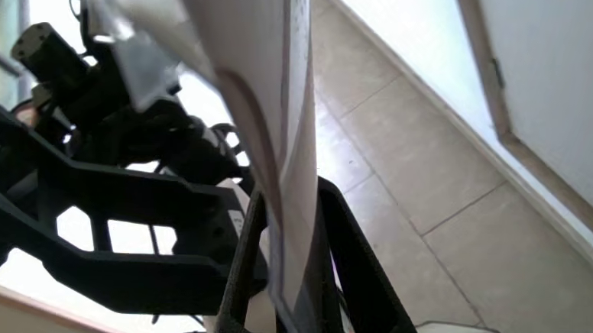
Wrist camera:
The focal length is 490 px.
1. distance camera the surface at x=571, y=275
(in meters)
From the lens, the surface at x=571, y=275 is about 1.27 meters away.
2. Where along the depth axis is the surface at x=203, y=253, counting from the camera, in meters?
From where the picture was taken, the surface at x=203, y=253 is about 0.34 meters away.
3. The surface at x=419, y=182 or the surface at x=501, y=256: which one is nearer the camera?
Comparing the surface at x=419, y=182 and the surface at x=501, y=256, the smaller distance from the camera belongs to the surface at x=501, y=256.
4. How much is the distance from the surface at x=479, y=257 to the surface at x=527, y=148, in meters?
The distance separating the surface at x=479, y=257 and the surface at x=527, y=148 is roughly 0.32 meters.
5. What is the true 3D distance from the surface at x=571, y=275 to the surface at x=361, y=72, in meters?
The actual distance between the surface at x=571, y=275 and the surface at x=361, y=72 is close to 1.04 meters.
